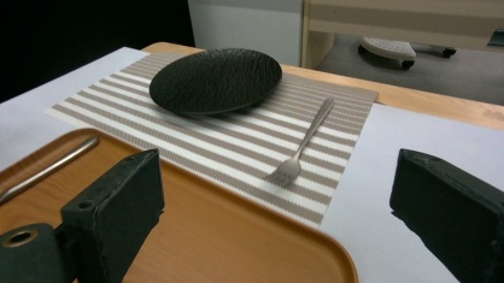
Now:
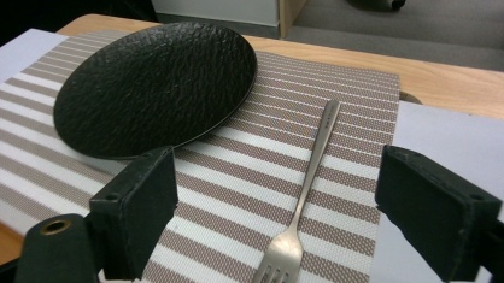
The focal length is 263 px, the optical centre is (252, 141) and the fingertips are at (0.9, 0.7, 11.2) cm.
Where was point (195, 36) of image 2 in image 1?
[241, 57]
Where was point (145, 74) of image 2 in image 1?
[206, 76]
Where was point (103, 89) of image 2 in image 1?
[178, 82]
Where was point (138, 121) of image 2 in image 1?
[201, 100]
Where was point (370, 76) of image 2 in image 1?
[357, 91]
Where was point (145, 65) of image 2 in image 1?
[206, 71]
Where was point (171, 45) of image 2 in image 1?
[224, 61]
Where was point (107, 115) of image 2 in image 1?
[182, 95]
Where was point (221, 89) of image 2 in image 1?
[257, 87]
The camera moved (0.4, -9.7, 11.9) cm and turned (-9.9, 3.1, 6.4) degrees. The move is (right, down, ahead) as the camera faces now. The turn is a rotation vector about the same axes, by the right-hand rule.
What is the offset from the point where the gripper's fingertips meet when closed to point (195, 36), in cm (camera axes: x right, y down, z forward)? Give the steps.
Match in image 1: (241, 57)
Lens distortion: small
Corrected for the turn = (241, 57) rotated by (9.9, -3.1, -6.4) degrees = (213, 6)
Disparity in y = 6 - 36 = -30 px
Pixels from centre = 6 - 141 = -135 px
Depth = (focal length · move down - pixels from centre · move ahead) / disparity = (263 · (-9.7) - (-135) · 11.9) / (-30) = (-2551.1 - (-1606.5)) / (-30) = -944.6 / (-30) = 31.5 cm
Right of the camera = (x - centre x) · depth / focal length = (195 - 252) · 31.5 / 263 = -6.8 cm
Down from the camera = (y - centre y) · depth / focal length = (36 - 141) · 31.5 / 263 = -12.6 cm
From the fingertips = (right, down, depth) - fingertips = (-6.8, -12.6, 31.5) - (0.9, 0.7, 11.2) = (-7.7, -13.3, 20.3) cm
Between the fingers? no
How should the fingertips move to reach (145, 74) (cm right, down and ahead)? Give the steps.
Match in image 1: (206, 76)
Lens distortion: small
Corrected for the turn = (206, 76) rotated by (9.9, -3.1, -6.4) degrees = (178, 31)
Disparity in y = 31 - 74 = -43 px
Pixels from centre = 31 - 141 = -110 px
Depth = (focal length · move down - pixels from centre · move ahead) / disparity = (263 · (-9.7) - (-110) · 11.9) / (-43) = (-2551.1 - (-1309)) / (-43) = -1242.1 / (-43) = 28.9 cm
Right of the camera ≈ -11.8 cm
Down from the camera ≈ -7.5 cm
From the fingertips = (right, down, depth) - fingertips = (-11.8, -7.5, 28.9) - (0.9, 0.7, 11.2) = (-12.7, -8.2, 17.7) cm
Between the fingers? no
